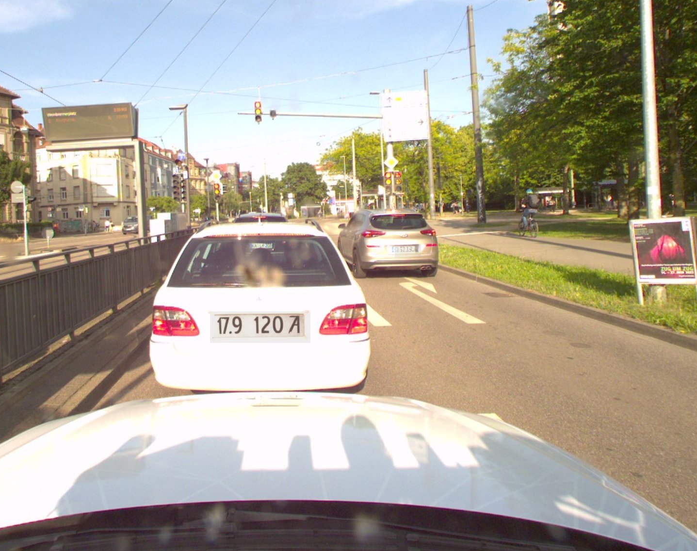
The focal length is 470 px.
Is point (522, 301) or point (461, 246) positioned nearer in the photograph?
point (522, 301)

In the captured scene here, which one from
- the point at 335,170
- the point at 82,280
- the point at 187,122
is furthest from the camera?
the point at 335,170

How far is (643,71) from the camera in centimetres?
723

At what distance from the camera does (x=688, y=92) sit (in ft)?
50.4

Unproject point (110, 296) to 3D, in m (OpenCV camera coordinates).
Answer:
(-3.23, 0.30, 5.95)

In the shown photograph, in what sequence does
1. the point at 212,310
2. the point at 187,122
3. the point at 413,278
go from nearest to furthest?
1. the point at 212,310
2. the point at 413,278
3. the point at 187,122

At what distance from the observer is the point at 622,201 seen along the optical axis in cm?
3228

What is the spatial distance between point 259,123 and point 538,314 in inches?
547

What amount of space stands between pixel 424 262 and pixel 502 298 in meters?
2.34

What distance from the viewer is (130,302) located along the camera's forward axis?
6864mm

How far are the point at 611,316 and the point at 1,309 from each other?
726 centimetres

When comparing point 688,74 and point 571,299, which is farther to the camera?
point 688,74

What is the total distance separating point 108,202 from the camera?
68.1 meters

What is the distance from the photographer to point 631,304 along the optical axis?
7.54 meters

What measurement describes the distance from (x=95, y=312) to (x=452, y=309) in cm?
530

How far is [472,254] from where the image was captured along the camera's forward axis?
579 inches

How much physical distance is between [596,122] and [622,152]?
1732mm

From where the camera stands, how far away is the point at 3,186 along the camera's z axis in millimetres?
35463

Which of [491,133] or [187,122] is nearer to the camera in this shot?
[187,122]

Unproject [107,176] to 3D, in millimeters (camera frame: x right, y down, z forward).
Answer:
(-38206, -15206, 67568)

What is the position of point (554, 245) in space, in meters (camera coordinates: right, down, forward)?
(6.07, -1.03, 15.89)

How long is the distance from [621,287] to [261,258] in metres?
7.18

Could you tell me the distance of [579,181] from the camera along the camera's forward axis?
767 inches
